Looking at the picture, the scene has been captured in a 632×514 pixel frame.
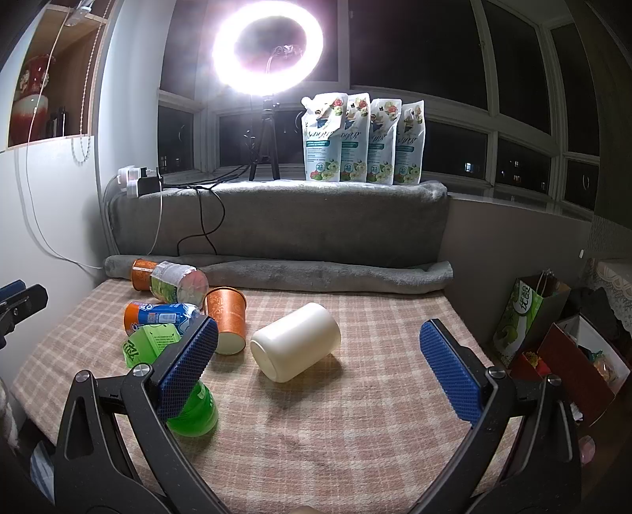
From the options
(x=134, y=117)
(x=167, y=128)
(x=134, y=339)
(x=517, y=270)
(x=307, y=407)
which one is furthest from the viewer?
(x=167, y=128)

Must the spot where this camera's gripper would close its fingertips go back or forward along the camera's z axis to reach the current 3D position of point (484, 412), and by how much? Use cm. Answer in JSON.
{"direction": "back", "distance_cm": 8.2}

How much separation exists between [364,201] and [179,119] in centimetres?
101.3

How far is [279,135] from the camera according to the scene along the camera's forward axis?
1139 mm

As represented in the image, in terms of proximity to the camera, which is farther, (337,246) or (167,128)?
(167,128)

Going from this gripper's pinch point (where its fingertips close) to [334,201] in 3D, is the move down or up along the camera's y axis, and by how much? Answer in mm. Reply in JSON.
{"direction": "up", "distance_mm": 129}

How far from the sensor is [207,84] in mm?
945

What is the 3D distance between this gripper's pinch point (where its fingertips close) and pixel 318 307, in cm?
17.2

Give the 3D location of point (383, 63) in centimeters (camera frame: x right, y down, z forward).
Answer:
(33.5, -95.1, 94.2)

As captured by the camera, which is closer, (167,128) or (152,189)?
(152,189)

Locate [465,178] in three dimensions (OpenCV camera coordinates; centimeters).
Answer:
(81.5, -39.8, 113.0)

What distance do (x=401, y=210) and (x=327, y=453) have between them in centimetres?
41.8

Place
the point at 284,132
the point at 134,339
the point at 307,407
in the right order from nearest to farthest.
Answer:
the point at 134,339 → the point at 307,407 → the point at 284,132

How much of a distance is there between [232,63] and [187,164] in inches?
30.73

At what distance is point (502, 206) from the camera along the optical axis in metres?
0.437

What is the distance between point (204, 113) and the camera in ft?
3.309

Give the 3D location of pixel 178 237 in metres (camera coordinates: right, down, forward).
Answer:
(-0.316, -0.029, 0.491)

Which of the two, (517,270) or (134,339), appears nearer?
(134,339)

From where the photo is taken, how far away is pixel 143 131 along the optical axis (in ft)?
1.976

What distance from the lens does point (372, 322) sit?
0.377 metres

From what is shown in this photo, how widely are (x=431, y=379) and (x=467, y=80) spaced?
1478mm

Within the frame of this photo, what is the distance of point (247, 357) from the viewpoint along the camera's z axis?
0.303 meters

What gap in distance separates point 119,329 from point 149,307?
0.377 ft

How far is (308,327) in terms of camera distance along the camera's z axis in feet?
0.893

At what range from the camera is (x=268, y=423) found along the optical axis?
0.206 meters

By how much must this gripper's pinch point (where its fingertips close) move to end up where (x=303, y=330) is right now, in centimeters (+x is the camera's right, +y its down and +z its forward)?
(-1.8, 5.5, 13.8)

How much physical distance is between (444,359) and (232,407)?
0.243 m
